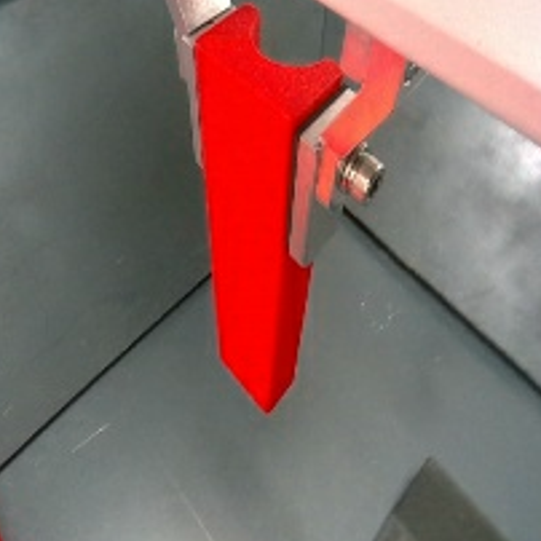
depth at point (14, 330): 287 mm.
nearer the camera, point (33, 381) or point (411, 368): Point (33, 381).
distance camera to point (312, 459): 318 mm.
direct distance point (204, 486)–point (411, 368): 185 mm.
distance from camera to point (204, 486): 302 mm.
